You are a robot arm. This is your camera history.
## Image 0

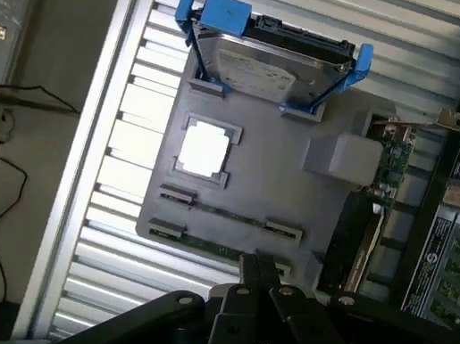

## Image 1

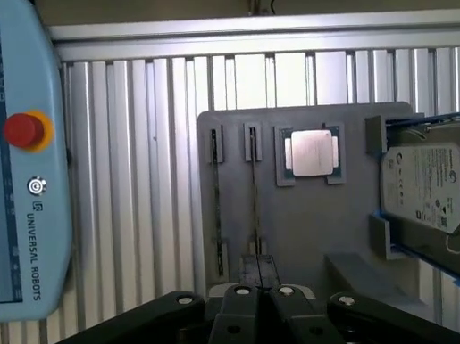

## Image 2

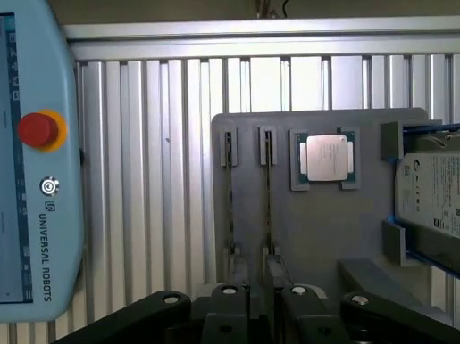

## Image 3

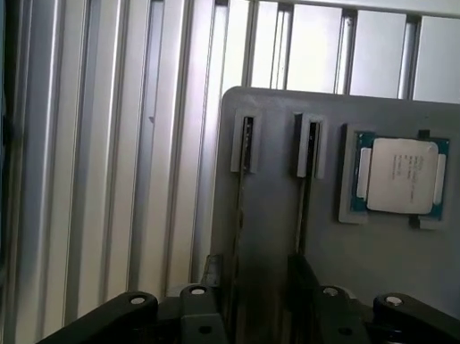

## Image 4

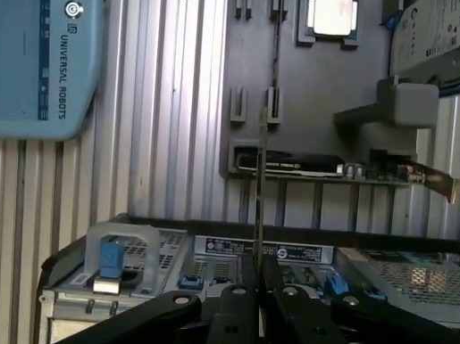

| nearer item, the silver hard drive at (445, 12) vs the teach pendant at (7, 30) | silver hard drive |
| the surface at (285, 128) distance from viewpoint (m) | 0.364 |
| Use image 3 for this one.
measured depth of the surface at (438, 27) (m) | 0.213 |
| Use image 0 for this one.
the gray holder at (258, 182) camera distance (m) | 0.356 |
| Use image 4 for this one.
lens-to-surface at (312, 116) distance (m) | 0.364 |
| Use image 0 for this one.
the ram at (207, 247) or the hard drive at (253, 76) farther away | ram |
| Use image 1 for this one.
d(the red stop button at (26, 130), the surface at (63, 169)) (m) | 0.046 |
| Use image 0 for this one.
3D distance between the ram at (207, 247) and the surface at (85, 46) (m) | 1.126 |
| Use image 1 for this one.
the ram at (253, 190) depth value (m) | 0.341 |
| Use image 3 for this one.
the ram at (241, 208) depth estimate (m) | 0.215 |
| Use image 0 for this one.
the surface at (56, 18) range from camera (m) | 1.221 |
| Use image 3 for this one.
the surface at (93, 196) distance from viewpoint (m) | 0.227 |
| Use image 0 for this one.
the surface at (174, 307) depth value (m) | 0.098 |
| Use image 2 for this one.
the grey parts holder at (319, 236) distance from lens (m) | 0.340 |
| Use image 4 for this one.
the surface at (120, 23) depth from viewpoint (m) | 0.364 |
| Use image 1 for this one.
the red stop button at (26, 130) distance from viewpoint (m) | 0.291 |
